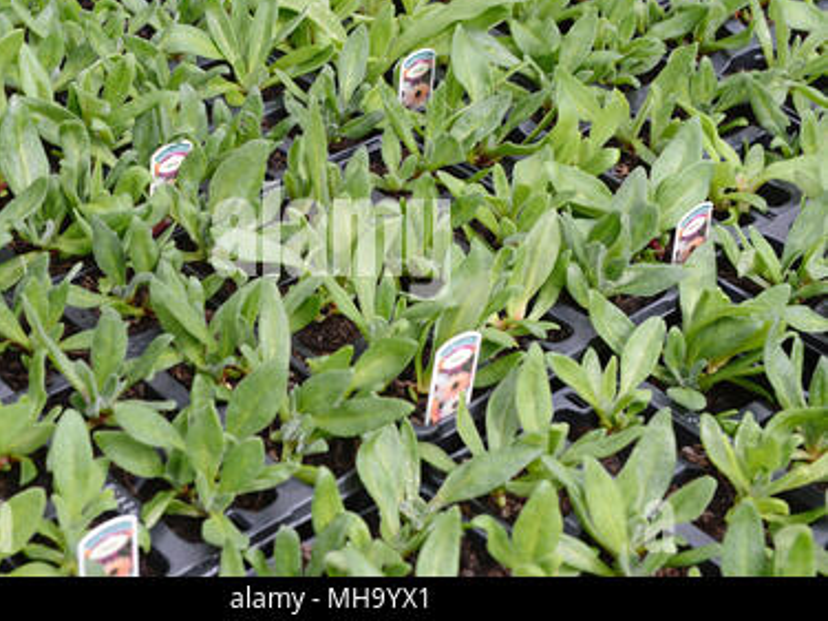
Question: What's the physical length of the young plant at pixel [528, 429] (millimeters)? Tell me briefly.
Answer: Approximately 119 mm.

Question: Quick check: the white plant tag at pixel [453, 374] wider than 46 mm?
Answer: no

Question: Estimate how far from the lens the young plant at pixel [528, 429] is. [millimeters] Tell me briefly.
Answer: It's about 1096 mm away.

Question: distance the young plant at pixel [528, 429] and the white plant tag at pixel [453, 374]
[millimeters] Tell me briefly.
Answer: The distance is about 53 mm.

